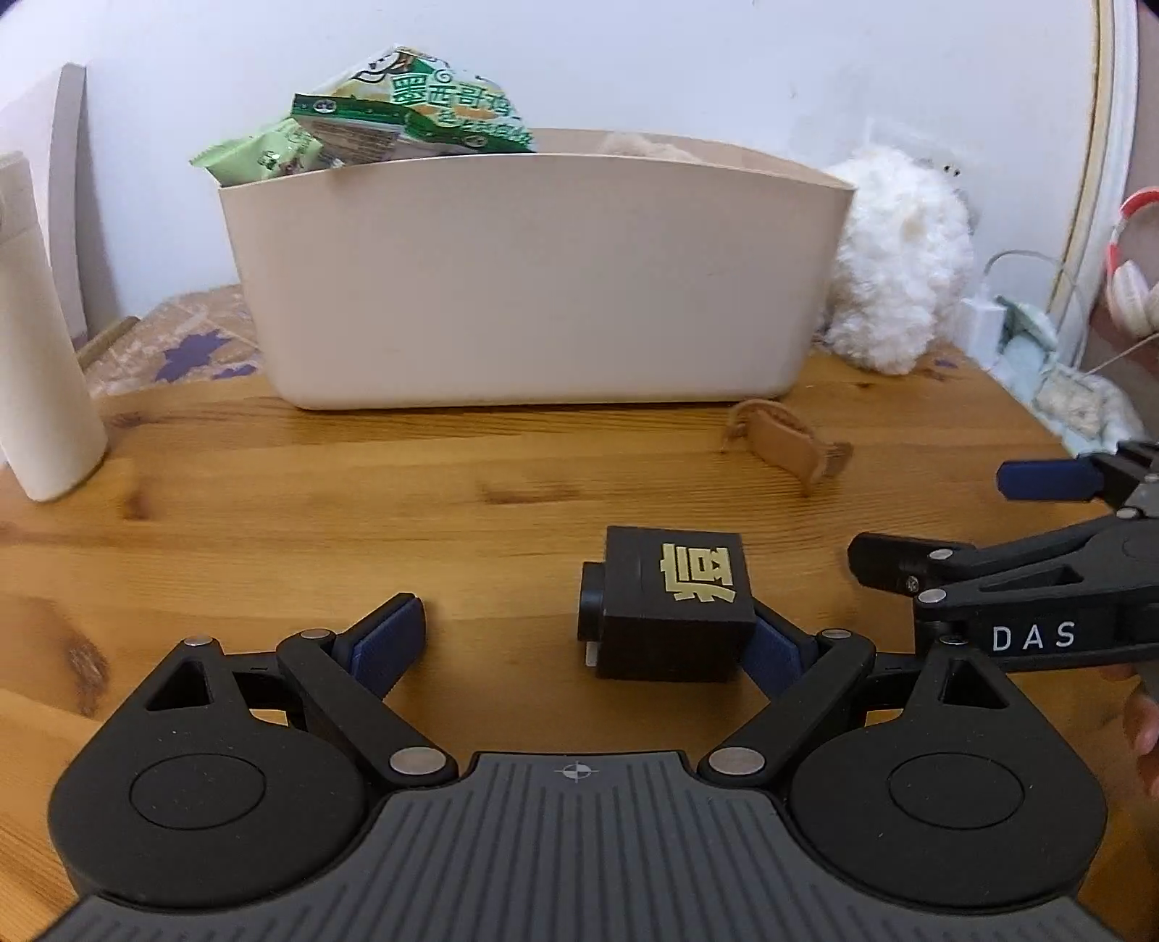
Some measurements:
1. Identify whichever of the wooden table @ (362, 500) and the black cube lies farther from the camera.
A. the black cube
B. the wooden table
B
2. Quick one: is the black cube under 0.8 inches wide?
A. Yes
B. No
B
